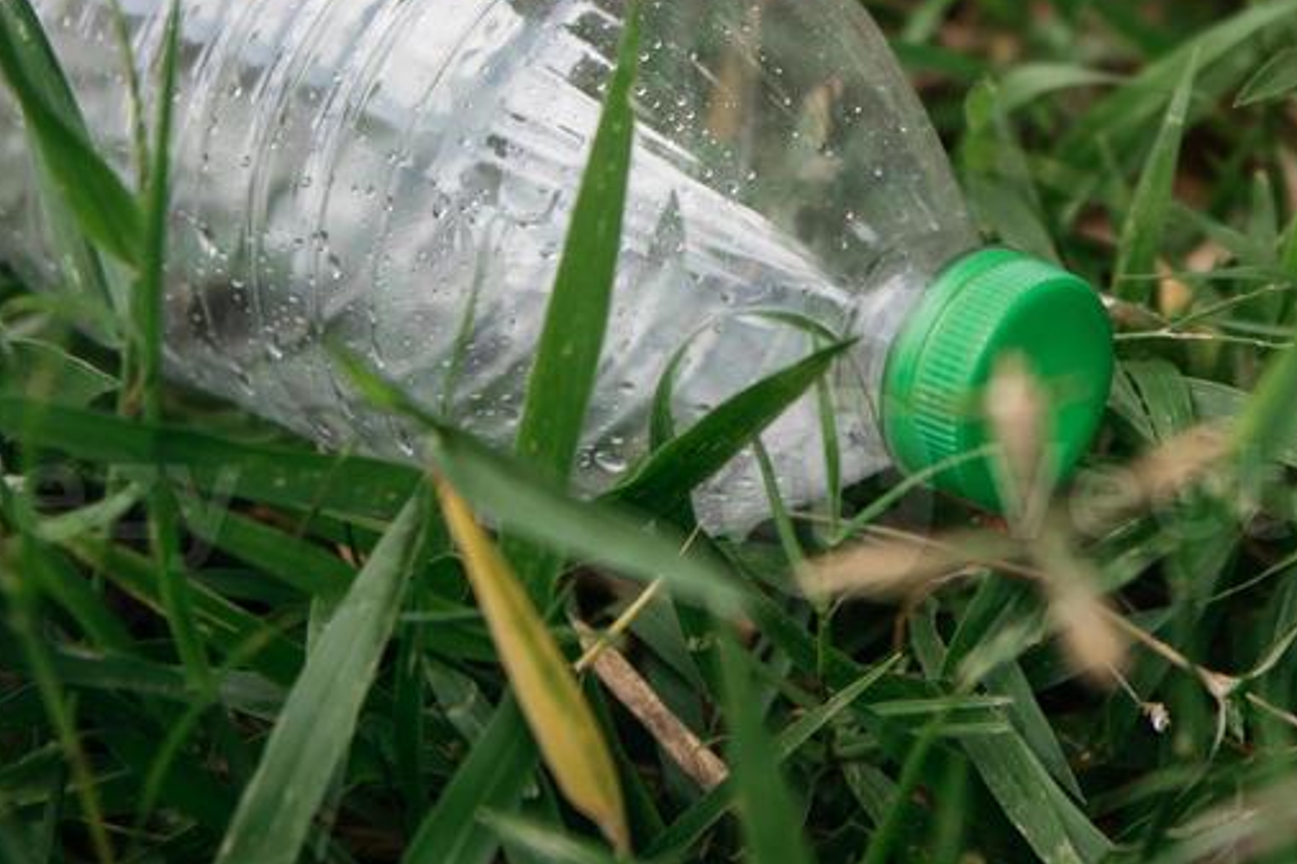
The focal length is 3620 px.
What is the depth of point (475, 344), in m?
0.444
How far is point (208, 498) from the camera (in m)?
0.406
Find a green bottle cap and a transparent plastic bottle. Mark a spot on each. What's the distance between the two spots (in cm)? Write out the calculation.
Green bottle cap: at (977, 367), depth ≈ 39.7 cm
Transparent plastic bottle: at (288, 52), depth ≈ 46.1 cm
Gap across the image ≈ 9.4 cm
Depth gap = 46.1 − 39.7 = 6.4 cm
Distance = √(gap across the image² + depth gap²) = √(9.4² + 6.4²) = 11.4 cm
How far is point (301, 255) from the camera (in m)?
0.453
